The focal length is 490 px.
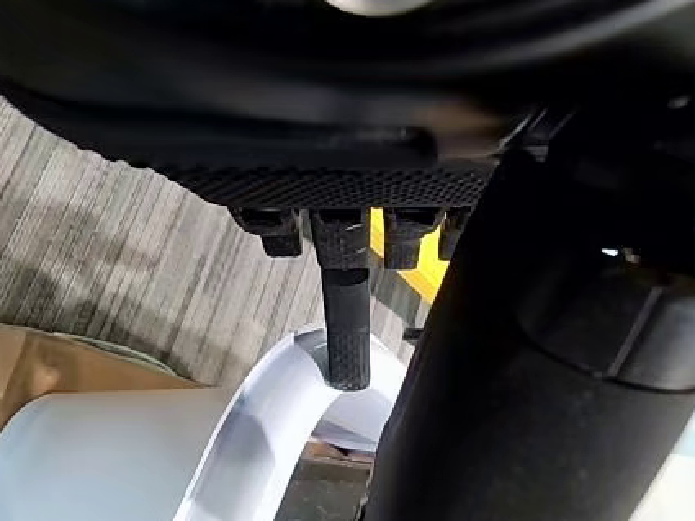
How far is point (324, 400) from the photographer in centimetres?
19.6

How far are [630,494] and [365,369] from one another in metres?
0.134

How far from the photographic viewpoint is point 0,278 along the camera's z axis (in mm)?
506

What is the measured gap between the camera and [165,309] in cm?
63.2

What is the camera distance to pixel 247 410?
18.7cm

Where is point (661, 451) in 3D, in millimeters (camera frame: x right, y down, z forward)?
(42, 26, 63)

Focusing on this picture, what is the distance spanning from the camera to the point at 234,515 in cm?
16.8

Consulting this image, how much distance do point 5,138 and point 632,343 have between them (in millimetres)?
600

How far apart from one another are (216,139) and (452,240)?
97 mm

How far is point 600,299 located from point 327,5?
0.042m

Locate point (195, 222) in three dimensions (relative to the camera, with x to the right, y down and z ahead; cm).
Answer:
(-19.8, -4.6, 66.7)

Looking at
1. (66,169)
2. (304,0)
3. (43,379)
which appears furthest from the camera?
(66,169)

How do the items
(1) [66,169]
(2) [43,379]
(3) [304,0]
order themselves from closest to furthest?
(3) [304,0]
(2) [43,379]
(1) [66,169]

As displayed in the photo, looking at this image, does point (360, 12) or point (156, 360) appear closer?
point (360, 12)

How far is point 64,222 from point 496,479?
584 mm

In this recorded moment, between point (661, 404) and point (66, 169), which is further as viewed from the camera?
point (66, 169)

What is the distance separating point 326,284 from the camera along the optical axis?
0.545 ft

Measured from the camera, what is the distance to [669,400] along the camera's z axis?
0.058 meters

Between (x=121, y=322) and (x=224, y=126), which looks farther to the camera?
(x=121, y=322)

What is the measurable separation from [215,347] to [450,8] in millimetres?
682

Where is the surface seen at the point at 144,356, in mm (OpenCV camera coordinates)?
(-245, 119, 607)

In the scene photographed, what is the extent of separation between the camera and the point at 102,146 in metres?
0.066

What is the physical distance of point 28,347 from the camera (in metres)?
0.392
